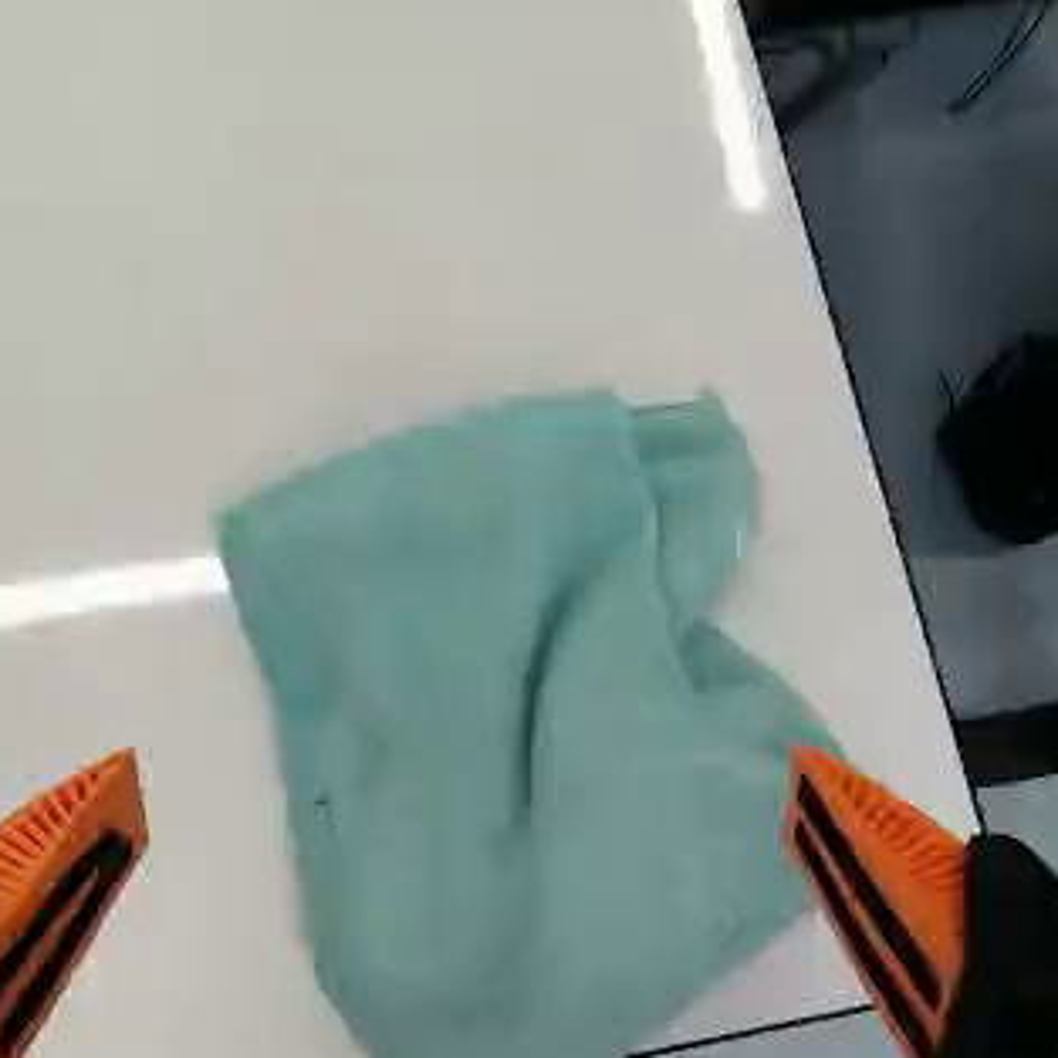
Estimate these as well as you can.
The real-world width of the green towel seen at [532, 758] is close to 18.1 cm.
